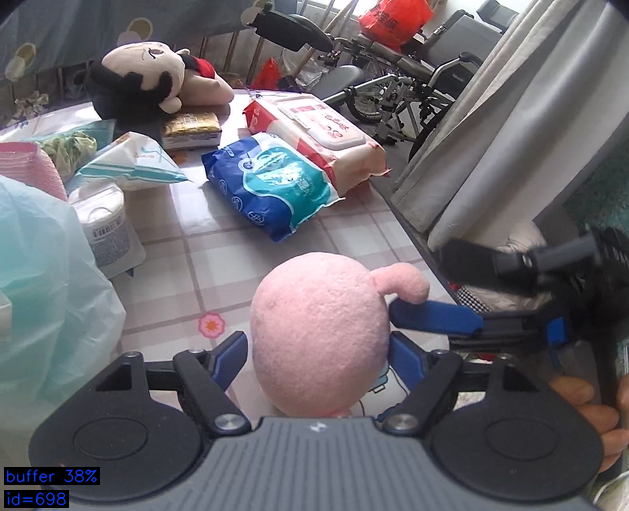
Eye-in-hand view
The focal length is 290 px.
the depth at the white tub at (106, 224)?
about 16.7 centimetres
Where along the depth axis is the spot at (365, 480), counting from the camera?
about 4.4 centimetres
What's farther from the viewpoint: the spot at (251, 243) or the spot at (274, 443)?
the spot at (251, 243)
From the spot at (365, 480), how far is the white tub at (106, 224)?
about 21.4 centimetres
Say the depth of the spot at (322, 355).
about 12.2 centimetres
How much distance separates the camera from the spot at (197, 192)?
about 28.7 centimetres
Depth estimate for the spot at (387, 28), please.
about 88.6 centimetres
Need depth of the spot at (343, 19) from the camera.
about 116.8 centimetres
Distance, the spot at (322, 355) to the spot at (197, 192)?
about 24.3 centimetres
